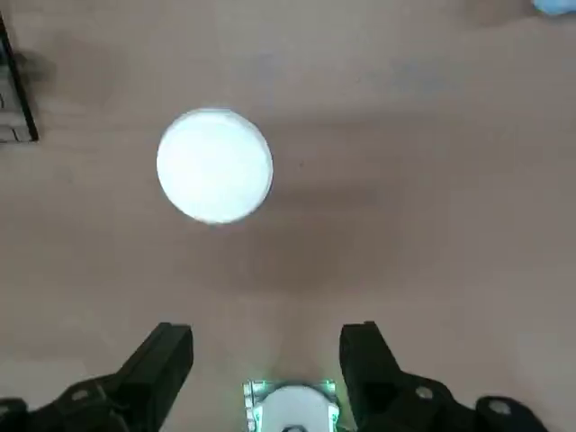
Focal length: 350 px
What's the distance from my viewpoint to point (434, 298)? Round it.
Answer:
0.65 m.
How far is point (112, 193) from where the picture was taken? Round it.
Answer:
0.58 m.
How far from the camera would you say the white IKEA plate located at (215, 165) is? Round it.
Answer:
0.52 m.
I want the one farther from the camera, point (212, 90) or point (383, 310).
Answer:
Point (383, 310).
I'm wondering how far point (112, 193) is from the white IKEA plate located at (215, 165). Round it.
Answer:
0.20 m.
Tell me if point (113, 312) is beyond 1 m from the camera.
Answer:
Nope.
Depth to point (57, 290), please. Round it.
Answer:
0.66 m.
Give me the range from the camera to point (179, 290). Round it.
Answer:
0.65 m.
